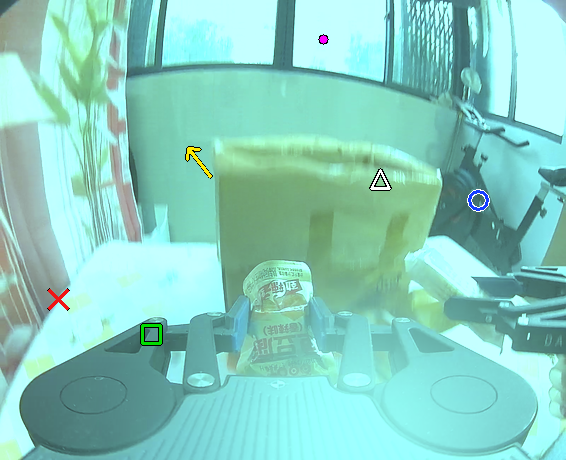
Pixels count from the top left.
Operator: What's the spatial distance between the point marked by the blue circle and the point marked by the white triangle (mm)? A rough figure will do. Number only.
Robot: 1498
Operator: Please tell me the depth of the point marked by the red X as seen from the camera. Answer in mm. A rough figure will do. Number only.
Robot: 372
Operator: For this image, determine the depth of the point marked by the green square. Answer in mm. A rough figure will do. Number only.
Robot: 81
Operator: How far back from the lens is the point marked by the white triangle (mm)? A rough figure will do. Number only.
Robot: 286
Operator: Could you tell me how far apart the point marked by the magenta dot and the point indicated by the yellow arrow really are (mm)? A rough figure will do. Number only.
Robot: 1074
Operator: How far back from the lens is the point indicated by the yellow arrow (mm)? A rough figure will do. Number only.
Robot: 1304
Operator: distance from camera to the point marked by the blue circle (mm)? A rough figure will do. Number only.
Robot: 1278
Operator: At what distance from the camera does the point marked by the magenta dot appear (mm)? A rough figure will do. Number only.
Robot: 1283
